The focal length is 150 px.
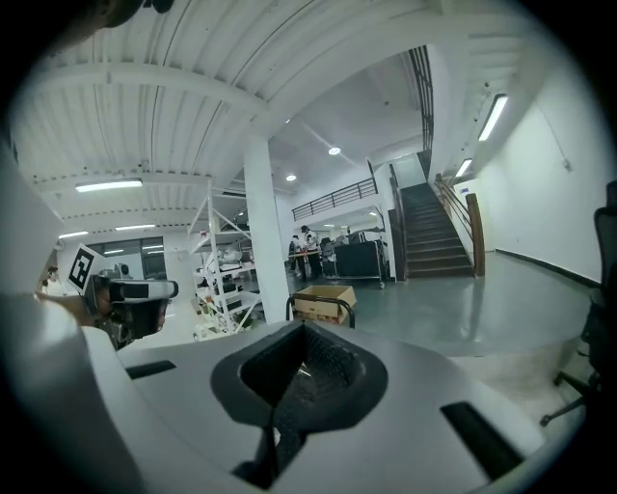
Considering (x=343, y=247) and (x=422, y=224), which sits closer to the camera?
(x=343, y=247)

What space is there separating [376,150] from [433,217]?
4829mm

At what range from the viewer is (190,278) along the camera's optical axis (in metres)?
4.619

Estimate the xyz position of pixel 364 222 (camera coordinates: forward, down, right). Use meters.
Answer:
(7.368, -1.461, 3.161)

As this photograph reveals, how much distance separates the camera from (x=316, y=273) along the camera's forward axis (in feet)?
14.367

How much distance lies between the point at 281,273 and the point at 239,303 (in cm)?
58.7

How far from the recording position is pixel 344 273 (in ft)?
8.808

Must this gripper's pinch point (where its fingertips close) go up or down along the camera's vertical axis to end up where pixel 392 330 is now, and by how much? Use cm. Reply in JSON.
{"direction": "down", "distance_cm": 67.8}

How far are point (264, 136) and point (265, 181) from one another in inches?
26.09

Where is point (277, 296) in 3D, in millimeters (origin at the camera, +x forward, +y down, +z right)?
(1585, 528, -319)

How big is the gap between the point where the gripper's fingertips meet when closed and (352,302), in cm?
168.6

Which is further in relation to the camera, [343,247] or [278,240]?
[343,247]

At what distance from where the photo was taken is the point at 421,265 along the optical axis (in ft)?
7.524

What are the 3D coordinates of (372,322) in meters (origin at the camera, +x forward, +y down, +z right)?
(1.322, 0.744, 0.685)

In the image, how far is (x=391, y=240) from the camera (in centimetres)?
238.5

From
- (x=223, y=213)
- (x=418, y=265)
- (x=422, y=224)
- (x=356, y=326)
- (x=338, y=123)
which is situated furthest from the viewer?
(x=338, y=123)

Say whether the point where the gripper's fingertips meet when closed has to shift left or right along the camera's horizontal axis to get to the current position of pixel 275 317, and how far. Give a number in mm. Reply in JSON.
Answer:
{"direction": "left", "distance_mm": 333}

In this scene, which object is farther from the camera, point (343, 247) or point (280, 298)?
point (343, 247)

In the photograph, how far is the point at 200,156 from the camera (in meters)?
1.854

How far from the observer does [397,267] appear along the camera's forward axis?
2.355 meters

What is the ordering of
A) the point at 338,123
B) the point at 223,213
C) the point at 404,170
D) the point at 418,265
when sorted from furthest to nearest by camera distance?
the point at 404,170
the point at 338,123
the point at 418,265
the point at 223,213

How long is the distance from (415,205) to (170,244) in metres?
8.724

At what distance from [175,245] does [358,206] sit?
26.273 ft

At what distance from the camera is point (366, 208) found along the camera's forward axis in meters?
6.591

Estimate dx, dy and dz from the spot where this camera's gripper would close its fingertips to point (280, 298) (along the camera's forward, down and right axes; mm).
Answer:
(1499, 504, -283)

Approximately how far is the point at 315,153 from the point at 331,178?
6.058 feet

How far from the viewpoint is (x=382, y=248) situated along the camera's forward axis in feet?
8.237
